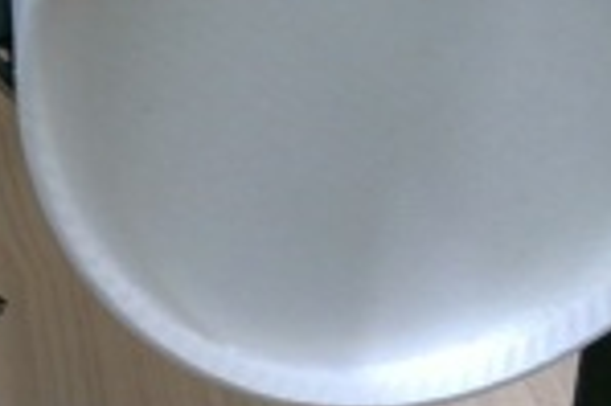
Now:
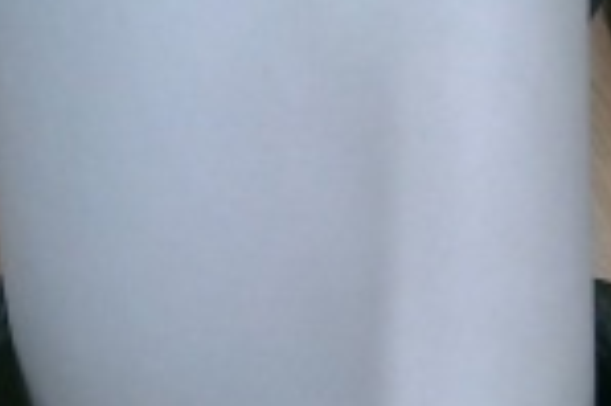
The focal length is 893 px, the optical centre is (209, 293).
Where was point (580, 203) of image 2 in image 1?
moved
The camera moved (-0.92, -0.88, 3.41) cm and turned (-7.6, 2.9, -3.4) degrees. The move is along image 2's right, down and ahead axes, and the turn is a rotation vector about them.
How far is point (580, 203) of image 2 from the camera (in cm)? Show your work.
In image 1: it moved, so can't triangulate
Estimated depth ≈ 7.6 cm
